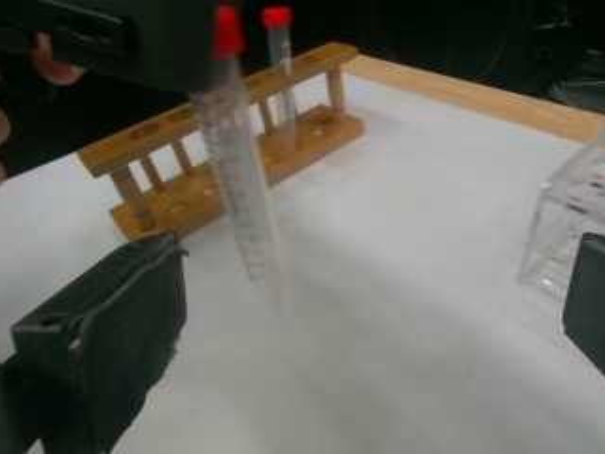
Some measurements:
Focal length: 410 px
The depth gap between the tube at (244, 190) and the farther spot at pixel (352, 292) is 0.13 metres.
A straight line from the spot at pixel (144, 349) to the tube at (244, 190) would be 0.07 metres long.
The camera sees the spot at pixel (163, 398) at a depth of 0.24 metres.
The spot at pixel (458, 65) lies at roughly 1.45 metres from the camera.
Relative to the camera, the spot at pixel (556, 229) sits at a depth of 0.26 metres.
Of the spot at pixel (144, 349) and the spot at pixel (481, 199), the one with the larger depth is the spot at pixel (481, 199).
